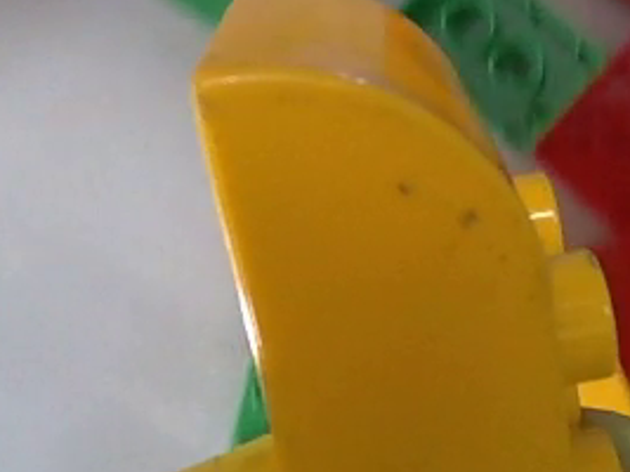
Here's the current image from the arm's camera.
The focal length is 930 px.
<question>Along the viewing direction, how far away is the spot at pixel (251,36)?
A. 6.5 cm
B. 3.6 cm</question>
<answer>A</answer>
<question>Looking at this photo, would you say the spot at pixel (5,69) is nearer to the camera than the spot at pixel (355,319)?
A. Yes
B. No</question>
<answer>B</answer>
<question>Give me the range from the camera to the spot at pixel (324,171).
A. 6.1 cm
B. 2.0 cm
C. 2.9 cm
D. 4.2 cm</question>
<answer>A</answer>
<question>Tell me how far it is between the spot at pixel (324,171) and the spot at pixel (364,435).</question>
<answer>2.0 cm</answer>
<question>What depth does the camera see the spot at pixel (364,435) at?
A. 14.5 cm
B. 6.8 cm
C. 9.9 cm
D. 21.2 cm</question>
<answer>B</answer>
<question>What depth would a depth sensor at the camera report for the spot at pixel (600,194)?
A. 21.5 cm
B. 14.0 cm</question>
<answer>A</answer>
